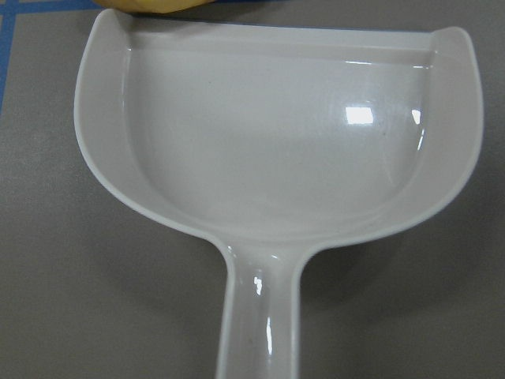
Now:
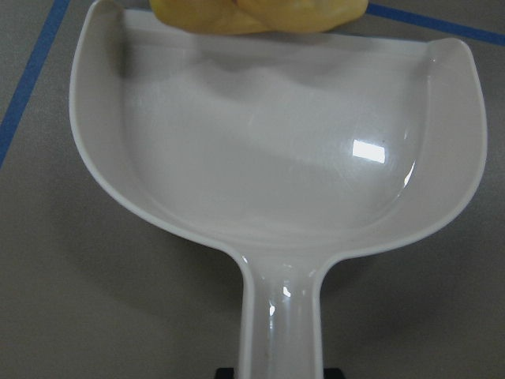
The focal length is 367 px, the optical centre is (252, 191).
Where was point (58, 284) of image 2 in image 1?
[58, 336]
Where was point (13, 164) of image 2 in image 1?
out of view
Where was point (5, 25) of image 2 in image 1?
out of view
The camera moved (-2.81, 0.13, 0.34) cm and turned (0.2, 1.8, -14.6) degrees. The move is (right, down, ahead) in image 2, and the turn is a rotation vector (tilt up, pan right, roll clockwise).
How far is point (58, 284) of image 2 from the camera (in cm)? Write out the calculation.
Same point in image 1: (58, 336)
Lens distortion: small
Without the rotation = (58, 336) rotated by (-0.2, -1.8, 14.6) degrees = (12, 284)
Parallax in x = 12 - 58 = -46 px
Pixels from centre = 12 - 252 = -240 px
Depth = (focal length * move right - pixels from centre * move ahead) / parallax = (367 * (-2.81) - (-240) * 0.34) / (-46) = (-1031.27 - (-81.6)) / (-46) = -949.67 / (-46) = 20.6 cm
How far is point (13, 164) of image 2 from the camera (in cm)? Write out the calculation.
Same point in image 1: out of view, so can't triangulate
Estimated depth ~ 21.7 cm
